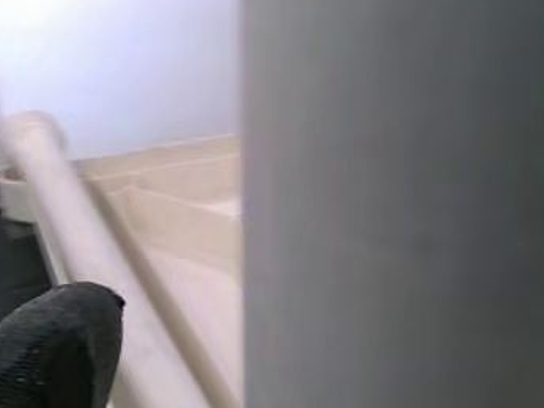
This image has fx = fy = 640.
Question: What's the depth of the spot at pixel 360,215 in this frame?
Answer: 70 millimetres

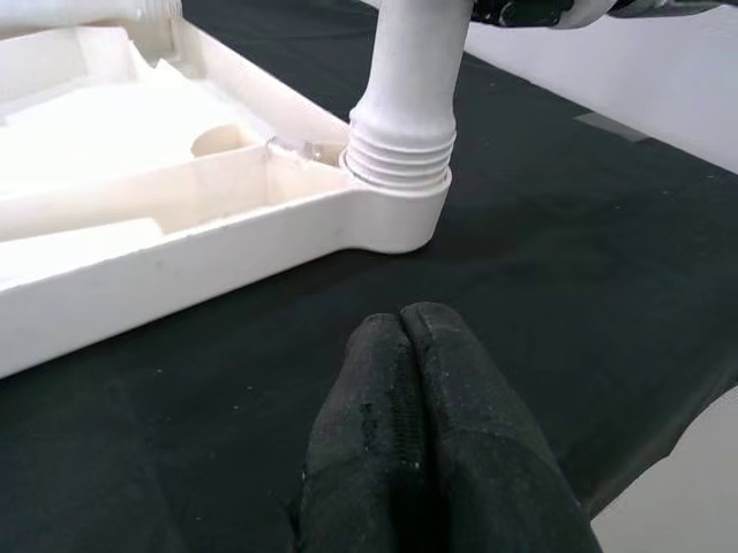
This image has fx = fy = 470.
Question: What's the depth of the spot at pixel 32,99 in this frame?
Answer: 280 millimetres

